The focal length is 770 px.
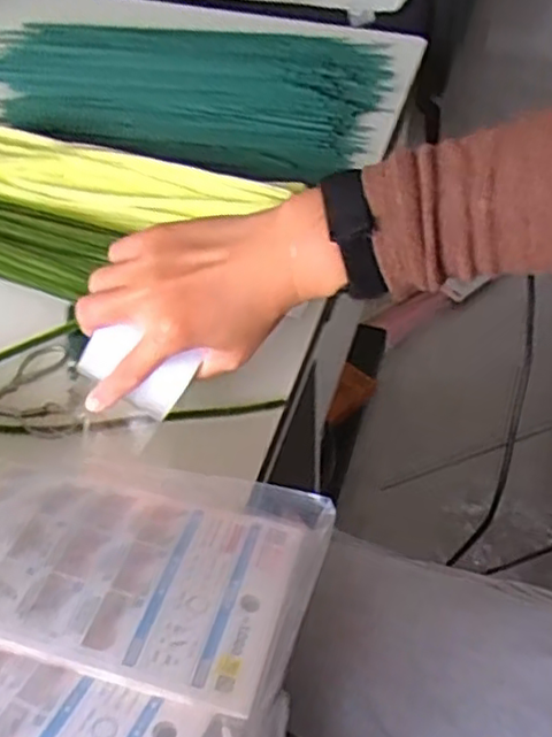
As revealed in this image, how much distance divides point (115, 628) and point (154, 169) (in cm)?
39.7

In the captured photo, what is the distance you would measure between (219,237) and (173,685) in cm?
22.6

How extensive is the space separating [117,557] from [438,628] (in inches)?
8.19

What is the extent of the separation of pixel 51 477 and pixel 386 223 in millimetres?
223

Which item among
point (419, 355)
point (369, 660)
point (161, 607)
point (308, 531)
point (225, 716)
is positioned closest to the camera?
point (225, 716)

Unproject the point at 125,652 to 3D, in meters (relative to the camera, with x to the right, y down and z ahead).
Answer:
(-0.066, 0.126, 0.334)

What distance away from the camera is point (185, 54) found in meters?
0.805

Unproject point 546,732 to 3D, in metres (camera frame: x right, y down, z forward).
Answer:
(0.161, 0.217, 0.441)

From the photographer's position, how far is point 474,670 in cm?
44.7

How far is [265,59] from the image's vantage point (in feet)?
2.586

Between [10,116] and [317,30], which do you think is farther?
[317,30]

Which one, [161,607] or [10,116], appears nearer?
[161,607]

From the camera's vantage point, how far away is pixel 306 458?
76.1 cm

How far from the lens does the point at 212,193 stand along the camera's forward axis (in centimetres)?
60.7

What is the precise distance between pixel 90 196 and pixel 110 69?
22.2 cm

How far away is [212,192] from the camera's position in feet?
1.992

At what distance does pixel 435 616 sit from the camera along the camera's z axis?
0.467m

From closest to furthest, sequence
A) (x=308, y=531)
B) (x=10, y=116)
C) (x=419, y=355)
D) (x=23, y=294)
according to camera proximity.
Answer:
1. (x=308, y=531)
2. (x=23, y=294)
3. (x=10, y=116)
4. (x=419, y=355)

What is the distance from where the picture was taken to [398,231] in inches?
14.83

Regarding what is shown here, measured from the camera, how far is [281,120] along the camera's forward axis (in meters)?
0.709

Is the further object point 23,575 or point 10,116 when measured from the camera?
point 10,116

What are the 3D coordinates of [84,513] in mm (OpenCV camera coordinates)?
(-99, 75, 396)

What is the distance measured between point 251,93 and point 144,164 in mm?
165
